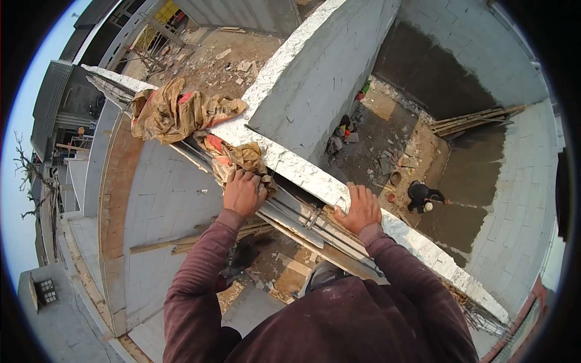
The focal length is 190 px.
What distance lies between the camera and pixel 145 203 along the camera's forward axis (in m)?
1.262

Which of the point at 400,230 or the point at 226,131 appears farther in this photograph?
the point at 226,131

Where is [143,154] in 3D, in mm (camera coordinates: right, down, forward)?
(-1011, -290, 1009)

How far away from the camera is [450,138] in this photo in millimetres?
3663

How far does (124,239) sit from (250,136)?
1581mm

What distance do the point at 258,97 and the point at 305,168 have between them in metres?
0.267

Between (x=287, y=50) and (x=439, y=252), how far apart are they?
2.725 ft

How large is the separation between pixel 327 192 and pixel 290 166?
0.125m

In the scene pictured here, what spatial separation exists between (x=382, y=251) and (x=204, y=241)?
15.85 inches

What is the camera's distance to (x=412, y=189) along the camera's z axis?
3.756m

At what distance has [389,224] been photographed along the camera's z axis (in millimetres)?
467

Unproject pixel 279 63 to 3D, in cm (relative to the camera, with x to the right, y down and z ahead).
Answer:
(-2.2, -42.3, 49.0)

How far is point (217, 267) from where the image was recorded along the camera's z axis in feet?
1.177

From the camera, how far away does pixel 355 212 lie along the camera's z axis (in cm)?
45.1

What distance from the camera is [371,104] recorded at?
424.7 centimetres

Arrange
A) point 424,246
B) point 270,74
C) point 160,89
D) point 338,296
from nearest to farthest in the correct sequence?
1. point 338,296
2. point 424,246
3. point 270,74
4. point 160,89

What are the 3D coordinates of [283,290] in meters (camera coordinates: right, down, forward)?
(-0.076, 2.714, 4.829)

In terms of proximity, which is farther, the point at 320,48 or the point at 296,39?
the point at 320,48

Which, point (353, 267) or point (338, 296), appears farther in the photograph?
point (353, 267)

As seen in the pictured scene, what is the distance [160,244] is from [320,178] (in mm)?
2066

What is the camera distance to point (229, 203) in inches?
17.11

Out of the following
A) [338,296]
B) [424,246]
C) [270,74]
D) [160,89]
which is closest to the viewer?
[338,296]

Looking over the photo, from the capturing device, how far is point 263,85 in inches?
20.10
